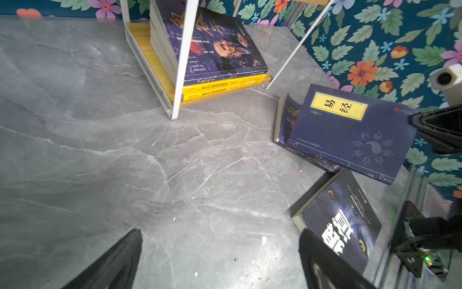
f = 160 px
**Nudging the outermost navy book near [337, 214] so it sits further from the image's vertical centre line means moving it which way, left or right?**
right

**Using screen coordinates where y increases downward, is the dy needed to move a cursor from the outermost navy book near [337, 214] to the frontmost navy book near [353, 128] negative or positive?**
negative

